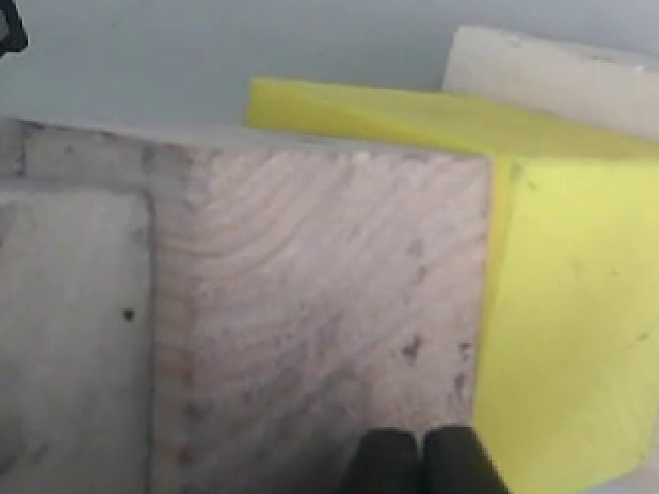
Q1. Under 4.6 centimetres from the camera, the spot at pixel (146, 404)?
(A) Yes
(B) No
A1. B

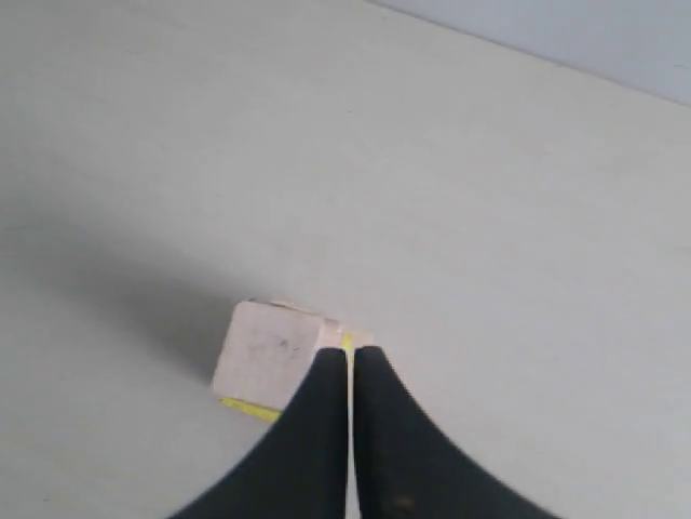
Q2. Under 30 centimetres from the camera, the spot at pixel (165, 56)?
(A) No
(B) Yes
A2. A

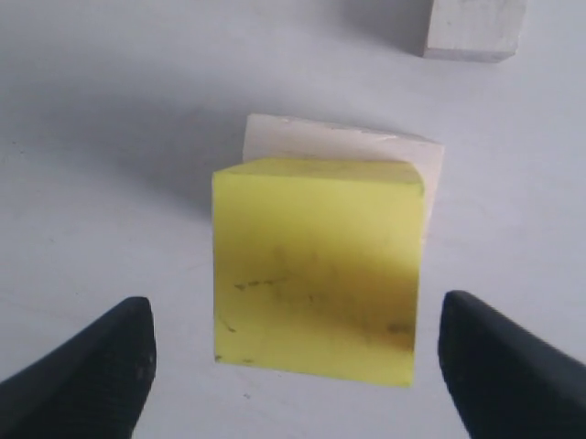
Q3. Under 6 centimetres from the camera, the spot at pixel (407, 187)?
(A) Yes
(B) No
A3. B

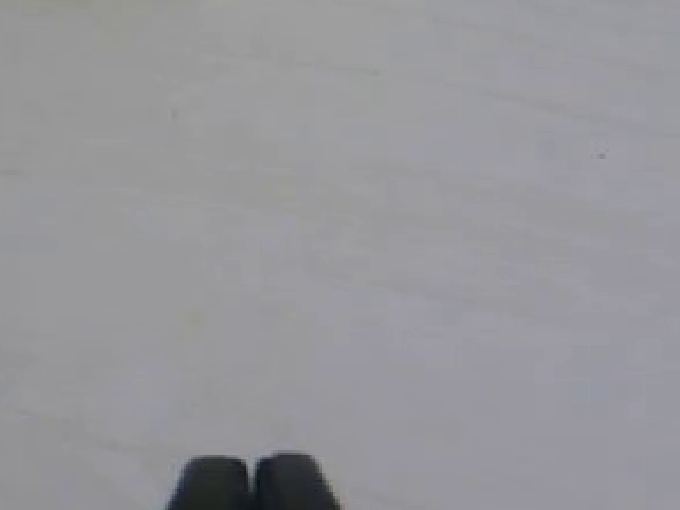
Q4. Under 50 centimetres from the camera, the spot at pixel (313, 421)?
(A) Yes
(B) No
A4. A

